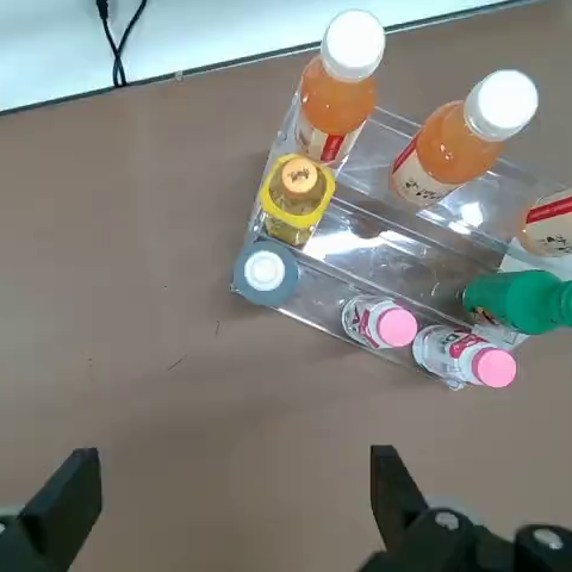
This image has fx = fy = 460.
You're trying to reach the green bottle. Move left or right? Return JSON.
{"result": "right"}

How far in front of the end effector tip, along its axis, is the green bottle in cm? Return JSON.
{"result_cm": 28.5}

